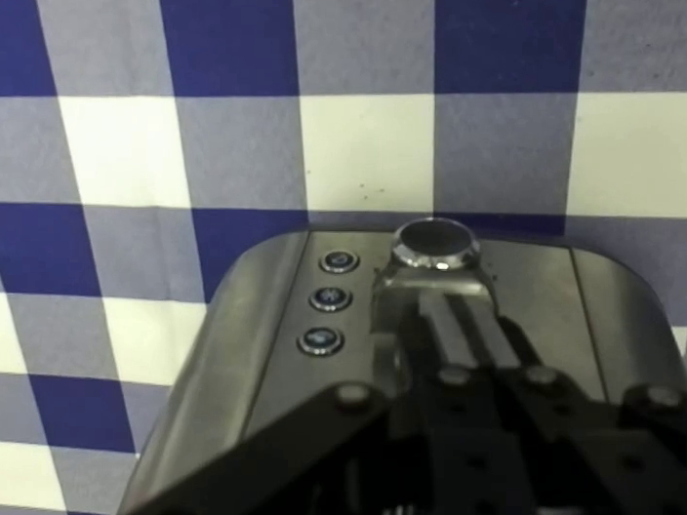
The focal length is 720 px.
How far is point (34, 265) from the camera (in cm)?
28.6
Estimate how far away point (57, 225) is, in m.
0.275
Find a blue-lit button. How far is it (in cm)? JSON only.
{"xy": [321, 340], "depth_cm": 17.8}
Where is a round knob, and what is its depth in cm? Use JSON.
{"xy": [433, 241], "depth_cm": 19.1}
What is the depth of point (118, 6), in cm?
23.1
